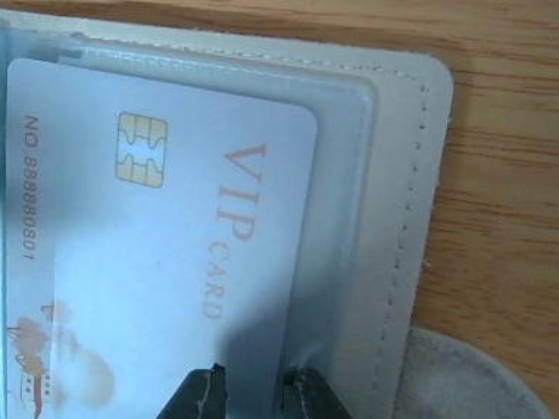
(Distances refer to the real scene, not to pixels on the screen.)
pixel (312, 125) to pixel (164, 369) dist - 2 inches
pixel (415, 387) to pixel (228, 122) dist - 2 inches
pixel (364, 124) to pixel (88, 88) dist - 2 inches
